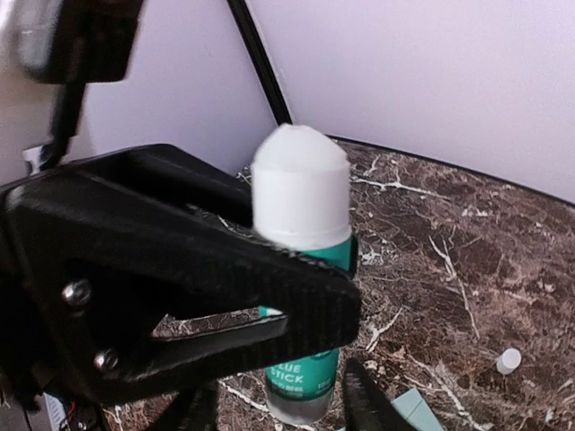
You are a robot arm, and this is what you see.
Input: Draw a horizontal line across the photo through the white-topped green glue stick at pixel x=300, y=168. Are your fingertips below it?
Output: Yes.
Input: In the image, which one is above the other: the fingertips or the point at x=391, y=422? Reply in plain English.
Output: In the image, the fingertips are above the point at x=391, y=422.
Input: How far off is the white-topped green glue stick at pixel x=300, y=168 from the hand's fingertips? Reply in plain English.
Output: The separation between the fingertips and the white-topped green glue stick at pixel x=300, y=168 measures 6.9 cm.
